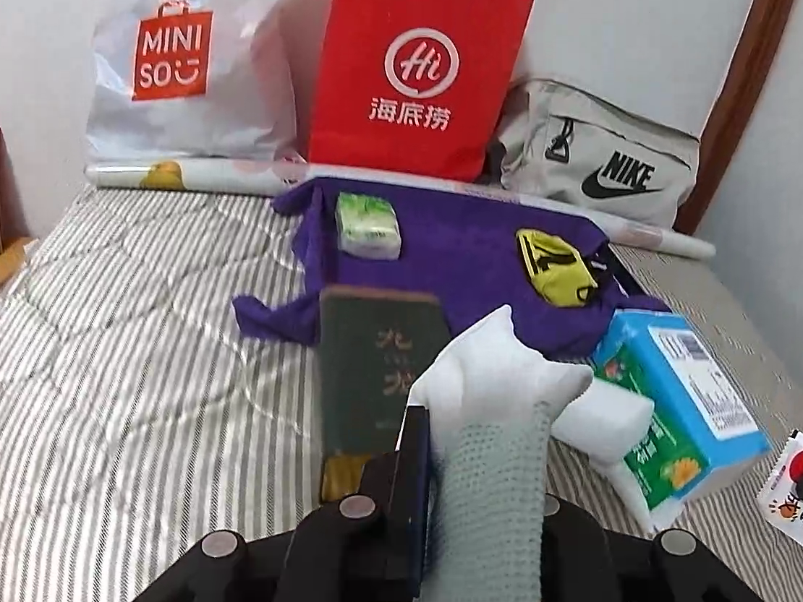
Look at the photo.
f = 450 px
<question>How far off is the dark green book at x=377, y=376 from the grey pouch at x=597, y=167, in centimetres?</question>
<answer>47 cm</answer>
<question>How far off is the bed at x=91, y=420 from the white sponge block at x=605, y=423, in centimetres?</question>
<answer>33 cm</answer>
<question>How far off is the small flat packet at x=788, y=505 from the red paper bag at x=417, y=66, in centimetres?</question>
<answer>54 cm</answer>
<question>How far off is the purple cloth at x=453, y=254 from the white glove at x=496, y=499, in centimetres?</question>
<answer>38 cm</answer>
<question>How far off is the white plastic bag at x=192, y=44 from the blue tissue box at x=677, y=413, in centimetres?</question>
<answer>53 cm</answer>
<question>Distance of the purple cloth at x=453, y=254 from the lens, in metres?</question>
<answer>0.44 m</answer>
